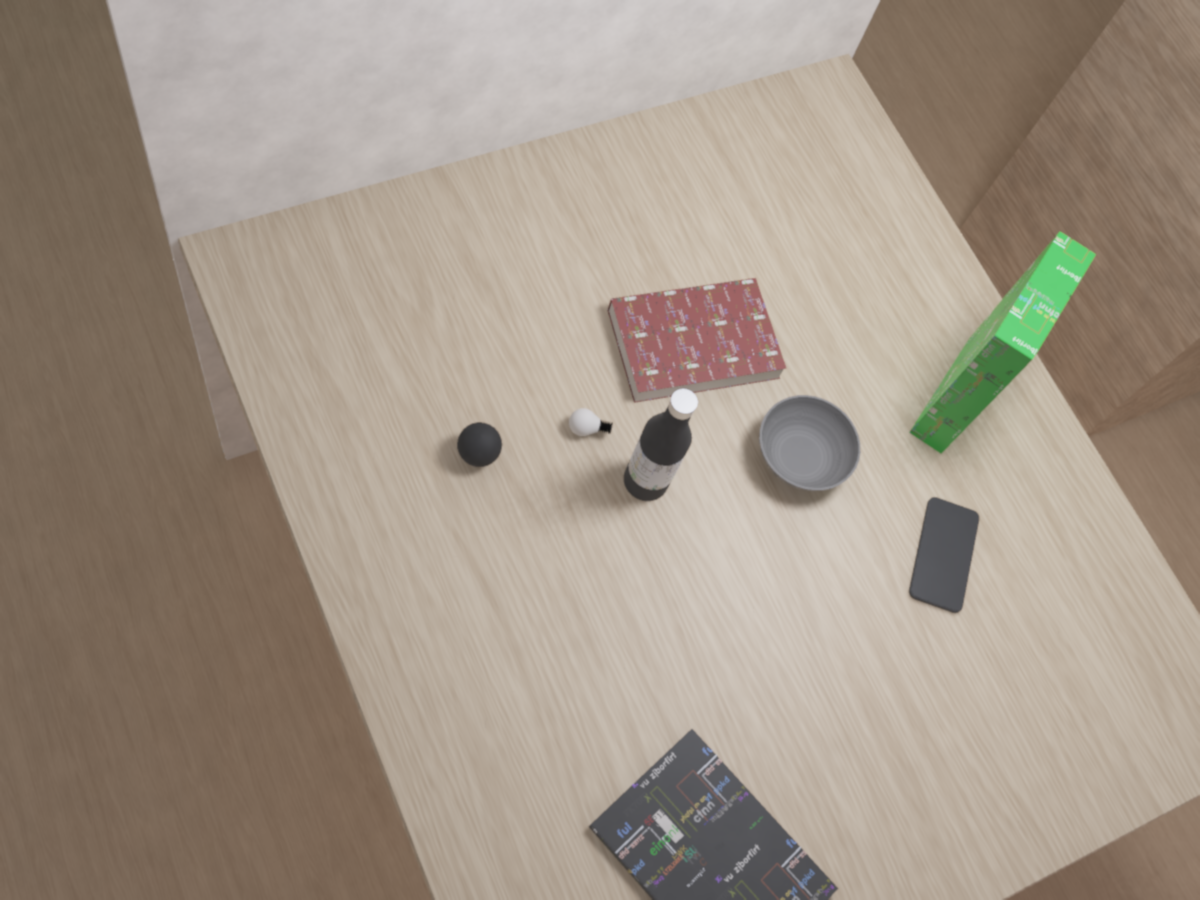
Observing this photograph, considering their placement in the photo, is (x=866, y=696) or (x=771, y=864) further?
(x=866, y=696)

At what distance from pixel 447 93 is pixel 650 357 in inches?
17.06

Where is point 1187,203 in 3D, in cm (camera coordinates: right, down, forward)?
(99.3, -41.6, 219.3)

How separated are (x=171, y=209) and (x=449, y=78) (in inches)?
15.45

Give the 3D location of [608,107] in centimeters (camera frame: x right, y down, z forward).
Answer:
(1.2, -49.6, 187.9)

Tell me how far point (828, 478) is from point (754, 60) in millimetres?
663

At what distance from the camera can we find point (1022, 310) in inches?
60.72

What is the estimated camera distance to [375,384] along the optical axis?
1.673 meters

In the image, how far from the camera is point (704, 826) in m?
1.494

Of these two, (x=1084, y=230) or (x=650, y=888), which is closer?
(x=650, y=888)

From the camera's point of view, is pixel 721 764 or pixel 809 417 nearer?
pixel 721 764

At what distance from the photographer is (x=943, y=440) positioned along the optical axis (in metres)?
1.735

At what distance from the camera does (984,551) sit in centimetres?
171.2

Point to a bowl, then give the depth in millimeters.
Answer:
(809,443), 1732 millimeters

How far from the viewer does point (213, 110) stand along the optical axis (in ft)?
5.010

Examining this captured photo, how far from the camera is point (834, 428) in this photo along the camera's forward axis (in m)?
1.727

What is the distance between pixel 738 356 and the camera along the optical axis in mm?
1738

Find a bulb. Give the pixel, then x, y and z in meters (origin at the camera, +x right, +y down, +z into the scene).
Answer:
[588,423], at (-0.015, -0.034, 1.661)

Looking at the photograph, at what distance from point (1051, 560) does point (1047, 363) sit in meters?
1.049
